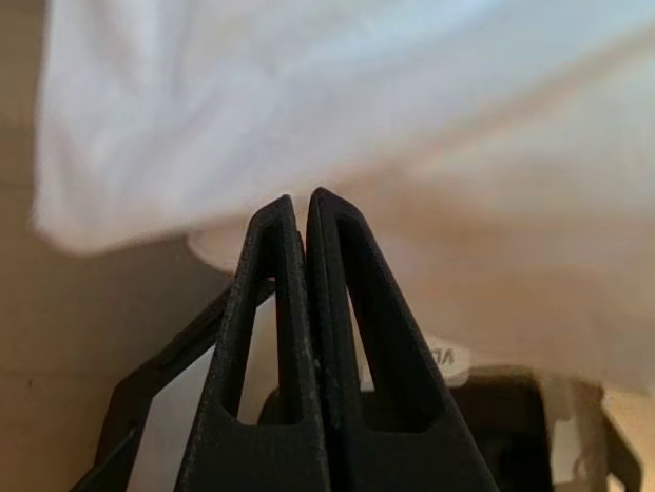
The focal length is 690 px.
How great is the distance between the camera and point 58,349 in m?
0.737

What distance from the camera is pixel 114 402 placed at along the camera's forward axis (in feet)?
2.260

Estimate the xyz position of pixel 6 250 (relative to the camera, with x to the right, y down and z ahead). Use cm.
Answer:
(-34.6, 0.5, 70.1)

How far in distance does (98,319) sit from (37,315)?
2.64 inches

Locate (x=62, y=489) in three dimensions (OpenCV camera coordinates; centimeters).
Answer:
(-30.9, 28.4, 76.3)

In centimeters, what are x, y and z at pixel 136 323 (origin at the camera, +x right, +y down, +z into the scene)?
(-22.1, 8.9, 76.7)

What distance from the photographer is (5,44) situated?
0.671m

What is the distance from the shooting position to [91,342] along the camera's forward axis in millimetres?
750

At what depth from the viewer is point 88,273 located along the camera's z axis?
0.737 m

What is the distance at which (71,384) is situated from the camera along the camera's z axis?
74.9 cm

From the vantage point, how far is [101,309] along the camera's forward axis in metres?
0.749

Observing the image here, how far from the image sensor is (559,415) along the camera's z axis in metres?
0.637

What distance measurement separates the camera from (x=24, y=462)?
0.743 metres
